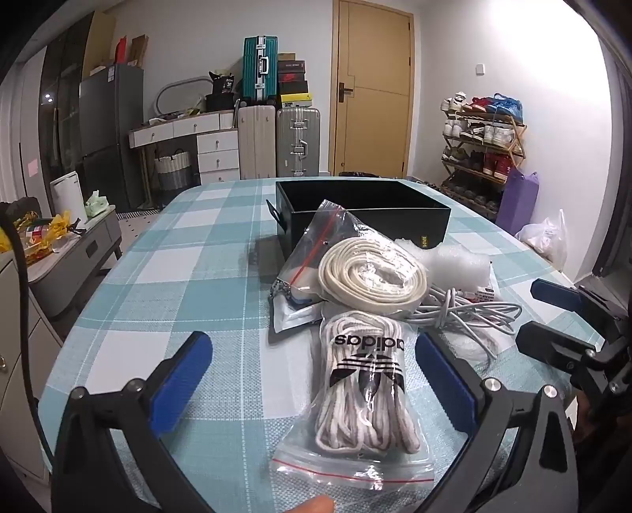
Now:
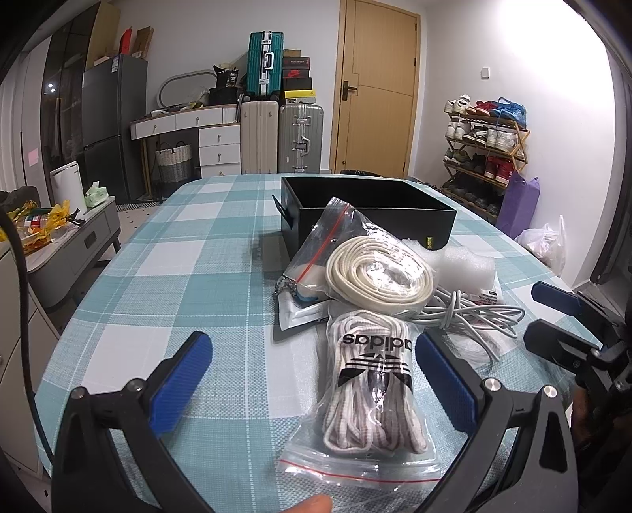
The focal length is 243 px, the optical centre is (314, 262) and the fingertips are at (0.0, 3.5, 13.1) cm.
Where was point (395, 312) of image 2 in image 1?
[388, 312]
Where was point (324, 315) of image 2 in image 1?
[318, 317]
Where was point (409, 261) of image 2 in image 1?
[402, 260]
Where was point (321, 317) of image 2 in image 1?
[315, 319]
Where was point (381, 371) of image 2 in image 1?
[372, 371]
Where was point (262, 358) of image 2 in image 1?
[257, 361]
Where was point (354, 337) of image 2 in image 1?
[345, 337]
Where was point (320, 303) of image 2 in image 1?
[314, 305]
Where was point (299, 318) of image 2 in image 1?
[292, 320]
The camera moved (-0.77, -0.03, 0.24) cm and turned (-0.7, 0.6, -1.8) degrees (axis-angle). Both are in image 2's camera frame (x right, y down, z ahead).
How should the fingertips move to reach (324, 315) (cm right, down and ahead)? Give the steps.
Same point in image 1: (318, 317)
Lens distortion: small
Without the rotation = (318, 317) rotated by (0.7, -0.6, 1.8) degrees = (314, 314)
Disparity in x = 314 - 324 = -10 px
Pixels from centre = 314 - 314 = 0 px
Depth = (focal length × move right - pixels from centre × move ahead) / disparity = (243 × (-0.77) - 0 × 0.24) / (-10) = (-187.11 - 0) / (-10) = -187.11 / (-10) = 18.7 cm
Right of the camera = (x - centre x) × depth / focal length = (324 - 314) × 18.7 / 243 = 0.8 cm
Down from the camera = (y - centre y) × depth / focal length = (315 - 262) × 18.7 / 243 = 4.1 cm
Offset = (right, down, depth) - fingertips = (0.8, 4.1, 18.7) - (0.0, 3.5, 13.1) = (0.8, 0.6, 5.6) cm
Is that point where the fingertips would close? no
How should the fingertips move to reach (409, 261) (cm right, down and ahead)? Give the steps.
Same point in image 1: (402, 260)
Lens distortion: too large to triangulate
Depth ≈ 17.8 cm
Right of the camera ≈ 7.4 cm
Down from the camera ≈ -0.1 cm
Offset = (right, down, depth) - fingertips = (7.4, -0.1, 17.8) - (0.0, 3.5, 13.1) = (7.4, -3.6, 4.7) cm
Is that point where the fingertips would close? no
